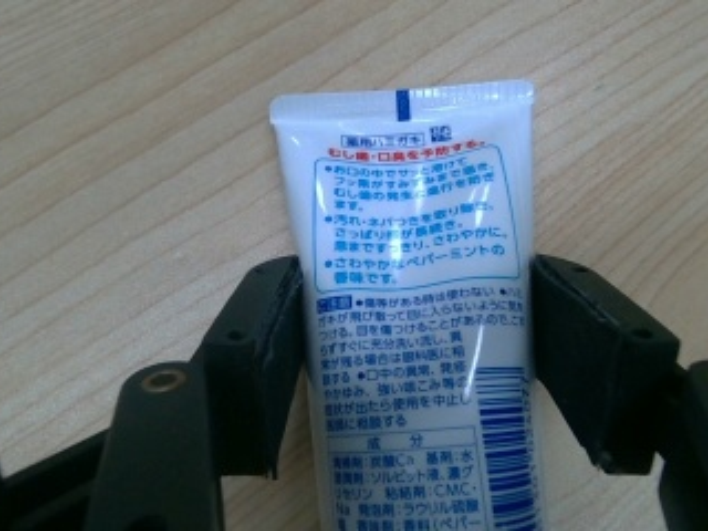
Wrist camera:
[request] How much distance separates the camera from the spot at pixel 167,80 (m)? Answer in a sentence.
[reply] The spot at pixel 167,80 has a depth from the camera of 0.12 m.
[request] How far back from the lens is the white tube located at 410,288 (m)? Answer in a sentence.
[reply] The estimated depth of the white tube located at 410,288 from the camera is 0.09 m.
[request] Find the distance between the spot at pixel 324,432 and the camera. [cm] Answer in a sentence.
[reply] From where the picture was taken, the spot at pixel 324,432 is about 8 cm away.
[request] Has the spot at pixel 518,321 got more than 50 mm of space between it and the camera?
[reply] Yep.
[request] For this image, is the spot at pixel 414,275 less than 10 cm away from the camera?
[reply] Yep.
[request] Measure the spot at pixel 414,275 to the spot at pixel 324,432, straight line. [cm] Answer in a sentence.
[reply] The straight-line distance between the spot at pixel 414,275 and the spot at pixel 324,432 is 3 cm.
